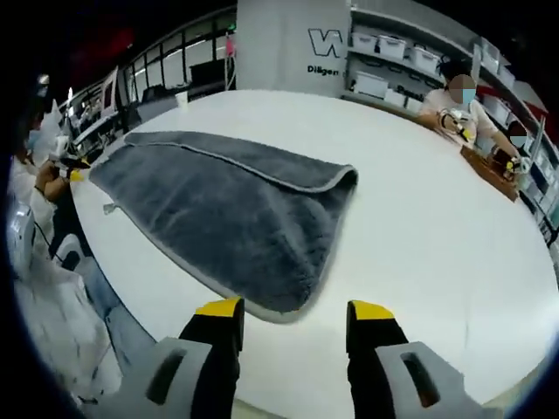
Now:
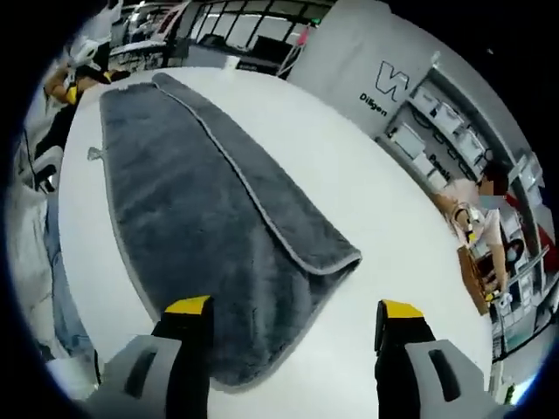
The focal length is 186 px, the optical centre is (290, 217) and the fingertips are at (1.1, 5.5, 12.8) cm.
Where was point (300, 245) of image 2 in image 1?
[300, 180]
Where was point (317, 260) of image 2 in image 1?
[318, 183]
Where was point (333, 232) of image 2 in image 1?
[324, 164]
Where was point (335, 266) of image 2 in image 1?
[334, 179]
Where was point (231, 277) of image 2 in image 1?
[255, 222]
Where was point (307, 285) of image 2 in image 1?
[321, 205]
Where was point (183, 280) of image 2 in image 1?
[219, 239]
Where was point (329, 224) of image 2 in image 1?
[318, 161]
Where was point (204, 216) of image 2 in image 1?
[219, 195]
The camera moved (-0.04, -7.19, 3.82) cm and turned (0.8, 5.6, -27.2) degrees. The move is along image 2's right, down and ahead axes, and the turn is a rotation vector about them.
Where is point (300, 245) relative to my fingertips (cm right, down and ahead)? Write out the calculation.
Match in image 1: (300, 180)
Lens distortion: small
Without the rotation = (300, 180) rotated by (-0.8, -5.6, 27.2) degrees = (298, 187)
Disparity in y = 187 − 245 = -58 px
Pixels from centre = 187 − 217 = -30 px
Depth = (focal length × move down − pixels from centre × move ahead) / disparity = (186 × (-7.19) − (-30) × 3.82) / (-58) = (-1337.34 − (-114.6)) / (-58) = -1222.74 / (-58) = 21.1 cm
Right of the camera ≈ 1.2 cm
Down from the camera ≈ 3.3 cm
Offset = (right, down, depth) − fingertips = (1.2, 3.3, 21.1) − (1.1, 5.5, 12.8) = (0.1, -2.2, 8.3) cm
Is that point where the fingertips would close? no
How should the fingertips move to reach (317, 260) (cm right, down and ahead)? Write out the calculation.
Match in image 1: (318, 183)
Lens distortion: small
Without the rotation = (318, 183) rotated by (-0.8, -5.6, 27.2) degrees = (312, 198)
Disparity in y = 198 − 260 = -62 px
Pixels from centre = 198 − 217 = -19 px
Depth = (focal length × move down − pixels from centre × move ahead) / disparity = (186 × (-7.19) − (-19) × 3.82) / (-62) = (-1337.34 − (-72.58)) / (-62) = -1264.76 / (-62) = 20.4 cm
Right of the camera ≈ 3.1 cm
Down from the camera ≈ 4.9 cm
Offset = (right, down, depth) − fingertips = (3.1, 4.9, 20.4) − (1.1, 5.5, 12.8) = (2.0, -0.6, 7.6) cm
Is that point where the fingertips would close? no
